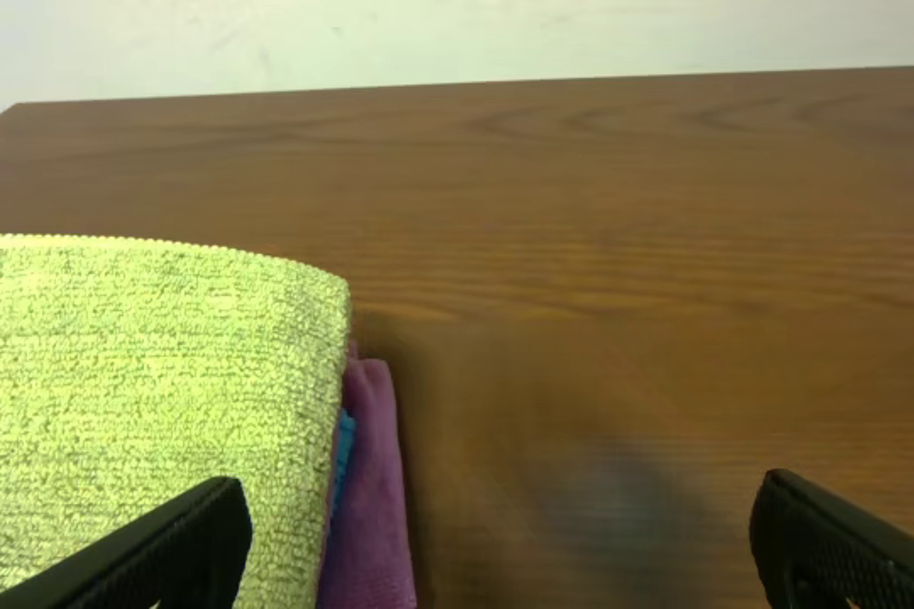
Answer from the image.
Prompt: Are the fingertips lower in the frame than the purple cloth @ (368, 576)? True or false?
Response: False

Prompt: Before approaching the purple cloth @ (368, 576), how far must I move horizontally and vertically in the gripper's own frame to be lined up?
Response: 4.4 centimetres to the left, then 10.4 centimetres down

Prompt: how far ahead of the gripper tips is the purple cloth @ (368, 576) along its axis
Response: Approximately 6.5 centimetres

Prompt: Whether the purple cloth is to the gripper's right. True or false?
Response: False

